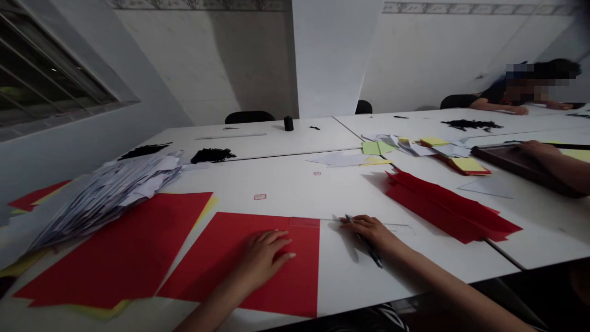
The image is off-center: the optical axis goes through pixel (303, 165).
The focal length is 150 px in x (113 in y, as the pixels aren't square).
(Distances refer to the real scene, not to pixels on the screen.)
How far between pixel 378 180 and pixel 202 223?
574 mm

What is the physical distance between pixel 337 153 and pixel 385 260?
0.503 metres

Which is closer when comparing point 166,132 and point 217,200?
point 217,200

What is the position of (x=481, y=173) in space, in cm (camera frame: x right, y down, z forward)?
(65.8, 3.8, 53.9)

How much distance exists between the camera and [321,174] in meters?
0.566

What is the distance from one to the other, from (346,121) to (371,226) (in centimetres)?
96.8

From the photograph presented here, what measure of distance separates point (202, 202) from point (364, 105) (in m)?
1.793

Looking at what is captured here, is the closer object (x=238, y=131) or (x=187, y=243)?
(x=187, y=243)

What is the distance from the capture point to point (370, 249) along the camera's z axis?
11.78 inches

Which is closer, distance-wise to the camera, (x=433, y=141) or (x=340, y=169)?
(x=340, y=169)

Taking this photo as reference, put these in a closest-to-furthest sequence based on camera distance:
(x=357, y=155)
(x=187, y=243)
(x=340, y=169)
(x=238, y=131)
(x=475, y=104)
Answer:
(x=187, y=243) → (x=340, y=169) → (x=357, y=155) → (x=238, y=131) → (x=475, y=104)

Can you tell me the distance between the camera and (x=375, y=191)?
18.74 inches

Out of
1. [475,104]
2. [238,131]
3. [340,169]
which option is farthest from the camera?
[475,104]

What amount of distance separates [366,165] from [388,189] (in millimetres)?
168

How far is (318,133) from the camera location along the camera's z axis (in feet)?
2.874

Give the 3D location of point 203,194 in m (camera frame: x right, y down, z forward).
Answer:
(-0.329, 0.125, 0.473)

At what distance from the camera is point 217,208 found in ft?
1.436

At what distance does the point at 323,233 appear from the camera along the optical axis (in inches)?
14.31

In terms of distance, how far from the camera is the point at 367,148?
706 mm

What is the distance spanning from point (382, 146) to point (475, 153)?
1.171 ft

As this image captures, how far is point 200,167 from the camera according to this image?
61.3 centimetres

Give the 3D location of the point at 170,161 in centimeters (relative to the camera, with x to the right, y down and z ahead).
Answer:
(-45.8, -2.2, 49.8)

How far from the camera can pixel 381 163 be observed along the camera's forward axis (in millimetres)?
614
